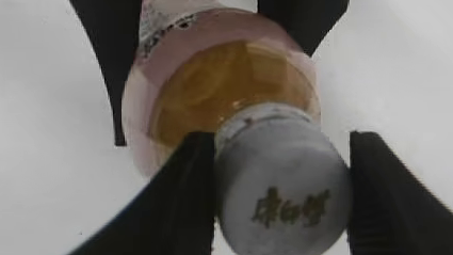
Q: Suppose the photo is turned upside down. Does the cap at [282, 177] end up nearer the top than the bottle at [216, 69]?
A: yes
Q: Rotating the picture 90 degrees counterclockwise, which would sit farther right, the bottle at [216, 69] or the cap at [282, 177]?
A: the cap
